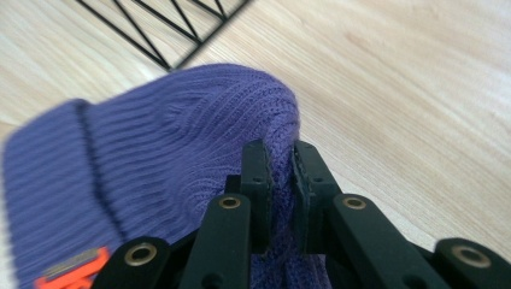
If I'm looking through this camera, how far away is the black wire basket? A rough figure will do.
9 inches
